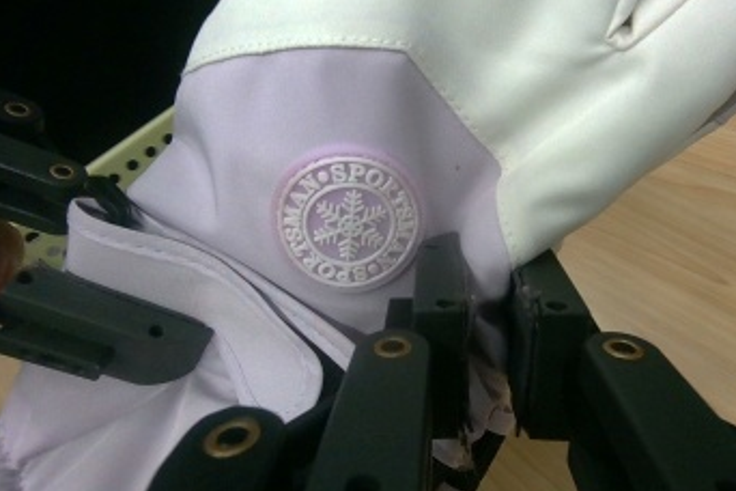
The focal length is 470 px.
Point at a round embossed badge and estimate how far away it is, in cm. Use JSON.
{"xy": [347, 225], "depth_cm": 8.6}
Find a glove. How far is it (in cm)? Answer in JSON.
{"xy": [431, 115], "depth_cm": 8.1}
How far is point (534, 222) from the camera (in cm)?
8.6
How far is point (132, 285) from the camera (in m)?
0.09
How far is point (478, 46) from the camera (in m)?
0.08
